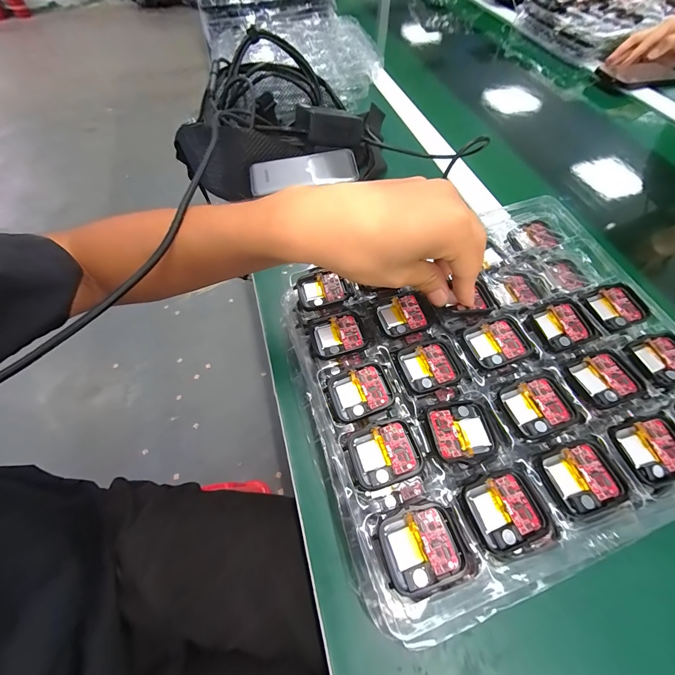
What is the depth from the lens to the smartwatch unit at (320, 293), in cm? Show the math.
Edges: (296, 288), (350, 288)
True size across the line of sight ~ 4.8 cm
Apparent size = 350 - 296 = 54 px
Focal length ~ 300 px
Distance from the camera = focal length * true size / apparent size = 300 * 4.8 / 54 = 26.7 cm
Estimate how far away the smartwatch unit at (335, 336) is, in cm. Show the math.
Edges: (312, 344), (361, 328)
True size across the line of sight ~ 4.2 cm
Apparent size = sqrt((361 - 312)**2 + (344 - 328)**2) = 52 px
Distance from the camera = focal length * true size / apparent size = 300 * 4.2 / 52 = 24.2 cm
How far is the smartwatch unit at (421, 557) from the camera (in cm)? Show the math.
Edges: (401, 509), (437, 589)
True size across the line of sight ~ 4.9 cm
Apparent size = sqrt((437 - 401)**2 + (589 - 509)**2) = 88 px
Distance from the camera = focal length * true size / apparent size = 300 * 4.9 / 88 = 16.7 cm
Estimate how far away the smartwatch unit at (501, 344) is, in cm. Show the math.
Edges: (473, 356), (519, 333)
True size across the line of sight ~ 3.9 cm
Apparent size = sqrt((519 - 473)**2 + (356 - 333)**2) = 51 px
Distance from the camera = focal length * true size / apparent size = 300 * 3.9 / 51 = 22.9 cm
